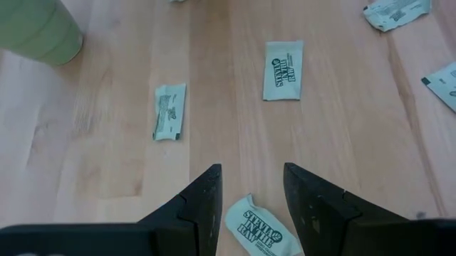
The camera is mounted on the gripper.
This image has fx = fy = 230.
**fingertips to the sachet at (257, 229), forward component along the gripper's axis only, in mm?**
about 42 millimeters

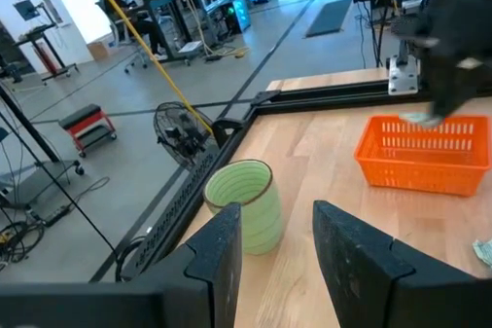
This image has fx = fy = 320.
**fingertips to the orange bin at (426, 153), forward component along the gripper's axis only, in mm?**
about 344 millimeters

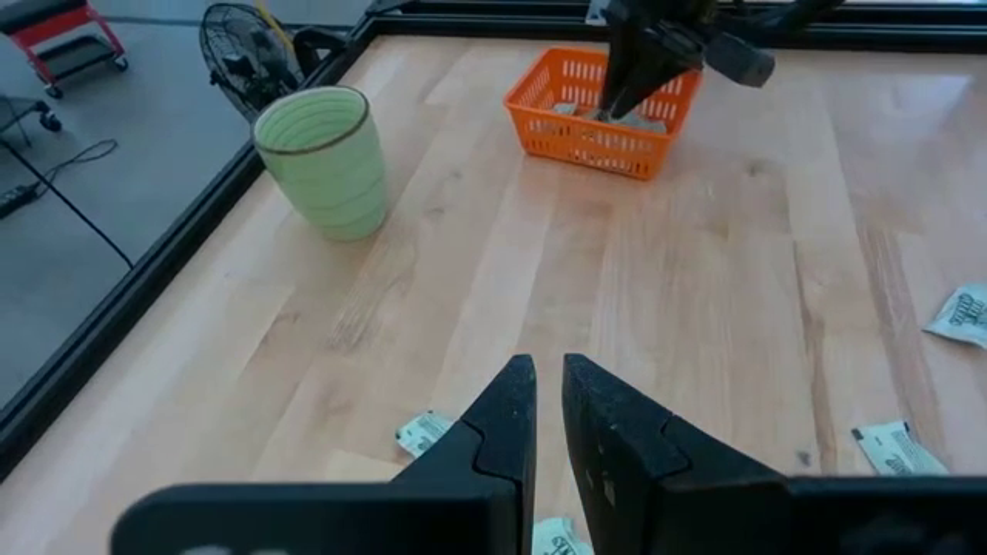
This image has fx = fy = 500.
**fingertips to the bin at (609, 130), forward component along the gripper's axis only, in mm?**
about 323 millimeters

